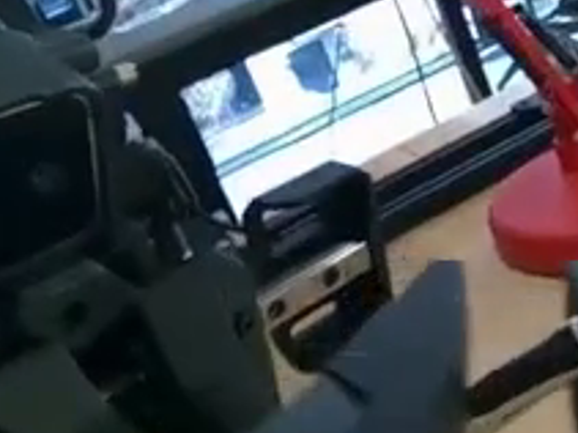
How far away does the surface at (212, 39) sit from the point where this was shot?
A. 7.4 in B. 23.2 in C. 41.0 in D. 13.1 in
C
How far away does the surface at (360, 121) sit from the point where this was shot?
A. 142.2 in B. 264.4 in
A
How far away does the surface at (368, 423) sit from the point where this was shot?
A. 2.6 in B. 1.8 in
A
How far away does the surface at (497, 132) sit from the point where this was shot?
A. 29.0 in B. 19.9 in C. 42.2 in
A
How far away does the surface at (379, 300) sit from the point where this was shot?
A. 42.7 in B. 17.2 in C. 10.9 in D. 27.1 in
C
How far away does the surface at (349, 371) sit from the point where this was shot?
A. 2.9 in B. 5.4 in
A
